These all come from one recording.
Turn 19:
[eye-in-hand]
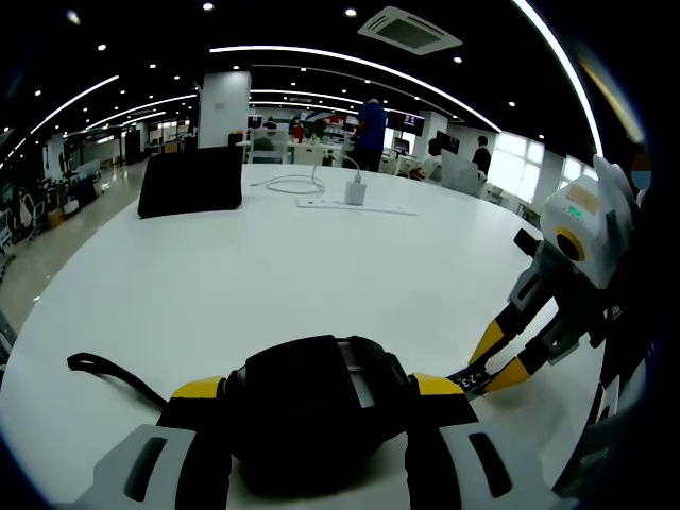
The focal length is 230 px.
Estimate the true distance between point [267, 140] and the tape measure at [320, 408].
approximately 3.20 meters
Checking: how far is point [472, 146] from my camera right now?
approximately 4.65 meters
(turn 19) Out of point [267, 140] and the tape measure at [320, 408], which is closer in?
the tape measure at [320, 408]
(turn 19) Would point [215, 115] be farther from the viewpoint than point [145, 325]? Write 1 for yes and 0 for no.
1
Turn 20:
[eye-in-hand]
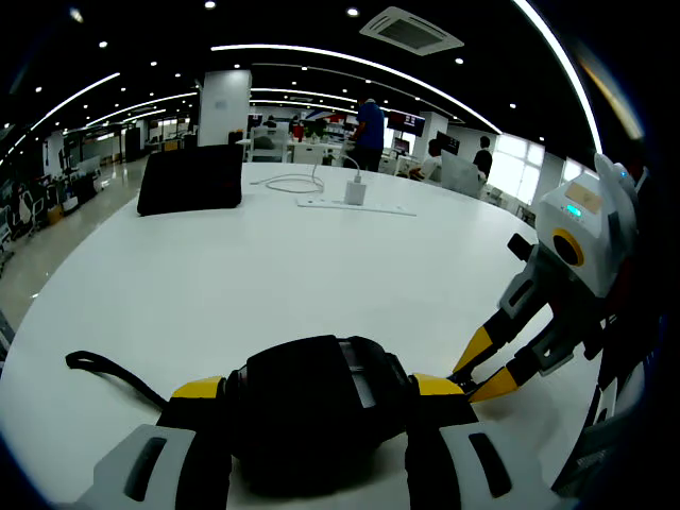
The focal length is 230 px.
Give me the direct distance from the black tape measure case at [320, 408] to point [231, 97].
approximately 6.24 meters
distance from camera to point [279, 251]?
approximately 0.29 meters
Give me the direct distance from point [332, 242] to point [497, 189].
approximately 5.80 meters
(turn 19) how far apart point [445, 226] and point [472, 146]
approximately 6.49 meters
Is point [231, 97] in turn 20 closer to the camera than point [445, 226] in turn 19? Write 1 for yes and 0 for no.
0
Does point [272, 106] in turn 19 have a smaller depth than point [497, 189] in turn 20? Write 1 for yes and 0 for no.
0
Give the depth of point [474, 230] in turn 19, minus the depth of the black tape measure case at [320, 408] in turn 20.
0.47 meters
